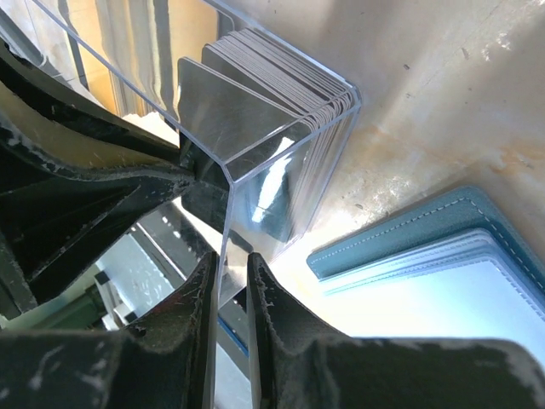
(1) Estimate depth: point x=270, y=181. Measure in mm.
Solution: 117
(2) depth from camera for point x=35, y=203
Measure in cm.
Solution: 9.7
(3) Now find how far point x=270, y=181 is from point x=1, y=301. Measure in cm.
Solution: 8.7
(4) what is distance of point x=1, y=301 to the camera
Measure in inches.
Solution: 3.9
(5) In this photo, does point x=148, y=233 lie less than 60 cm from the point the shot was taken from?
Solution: yep
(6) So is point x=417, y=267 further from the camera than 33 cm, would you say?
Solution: nope
